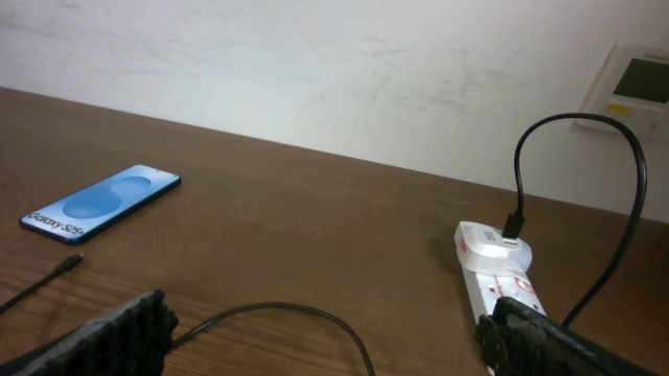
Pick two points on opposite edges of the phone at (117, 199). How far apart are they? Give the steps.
Real size ≈ 15.7 cm
Edge pixels: (42, 234), (173, 174)
Size in the image = √((173 − 42)² + (234 − 174)²) = 144 px
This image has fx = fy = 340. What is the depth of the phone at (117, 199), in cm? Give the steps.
Depth = focal length × real size / size in the image = 340 × 15.7 / 144 = 37.1 cm
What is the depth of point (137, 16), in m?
0.567
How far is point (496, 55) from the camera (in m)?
0.522
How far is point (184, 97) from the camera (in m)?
0.623
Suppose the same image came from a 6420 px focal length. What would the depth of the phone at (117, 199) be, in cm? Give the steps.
Depth = focal length × real size / size in the image = 6420 × 15.7 / 144 = 700.0 cm
